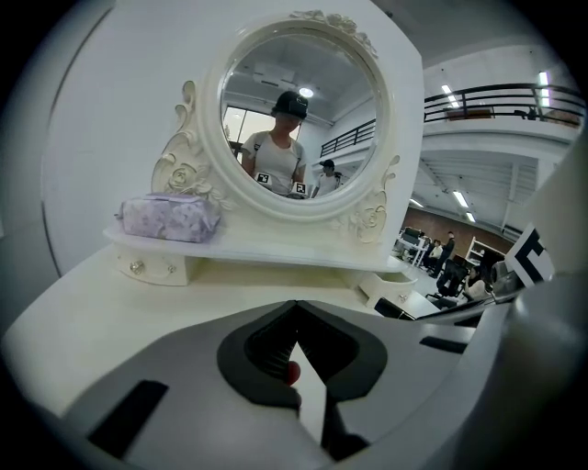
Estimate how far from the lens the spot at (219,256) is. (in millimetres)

About 200 millimetres from the camera.

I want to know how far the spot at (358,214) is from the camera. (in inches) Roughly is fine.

Depth: 15 inches.

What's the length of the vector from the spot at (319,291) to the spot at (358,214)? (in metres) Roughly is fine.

I get 0.25 metres.

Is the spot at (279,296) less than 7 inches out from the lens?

nope

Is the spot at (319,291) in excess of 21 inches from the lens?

nope

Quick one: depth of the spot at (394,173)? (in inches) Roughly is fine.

Looks like 15 inches.

